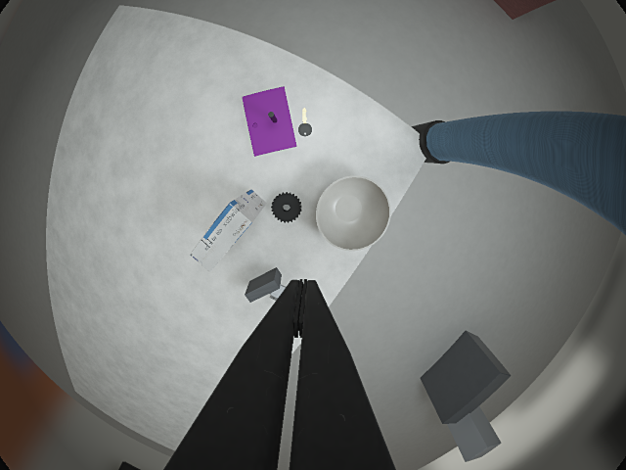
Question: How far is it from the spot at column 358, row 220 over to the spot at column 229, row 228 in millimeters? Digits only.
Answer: 254

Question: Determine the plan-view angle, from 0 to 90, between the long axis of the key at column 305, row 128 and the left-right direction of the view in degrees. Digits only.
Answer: 80

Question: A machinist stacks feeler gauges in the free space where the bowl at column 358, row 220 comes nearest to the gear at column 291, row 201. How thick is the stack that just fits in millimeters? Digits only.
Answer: 34

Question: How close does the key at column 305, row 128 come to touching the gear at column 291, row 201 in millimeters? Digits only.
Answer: 107

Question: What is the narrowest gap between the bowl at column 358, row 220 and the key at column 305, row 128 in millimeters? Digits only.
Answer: 100

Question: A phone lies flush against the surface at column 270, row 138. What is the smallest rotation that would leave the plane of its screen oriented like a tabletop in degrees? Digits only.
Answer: 0

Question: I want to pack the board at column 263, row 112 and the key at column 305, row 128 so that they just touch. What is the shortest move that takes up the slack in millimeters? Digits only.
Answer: 8

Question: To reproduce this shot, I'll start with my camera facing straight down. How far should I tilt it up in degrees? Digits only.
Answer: 18

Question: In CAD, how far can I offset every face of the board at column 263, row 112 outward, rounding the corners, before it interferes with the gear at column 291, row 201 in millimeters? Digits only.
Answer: 78

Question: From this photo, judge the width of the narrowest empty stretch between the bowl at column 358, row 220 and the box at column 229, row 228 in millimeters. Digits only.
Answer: 89

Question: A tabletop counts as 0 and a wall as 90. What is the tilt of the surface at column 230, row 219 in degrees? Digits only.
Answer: 0

